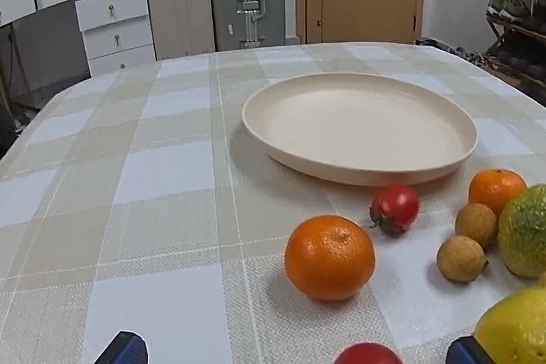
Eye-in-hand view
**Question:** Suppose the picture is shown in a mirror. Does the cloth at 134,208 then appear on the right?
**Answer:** yes

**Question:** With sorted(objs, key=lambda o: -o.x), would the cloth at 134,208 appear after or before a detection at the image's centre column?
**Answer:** after

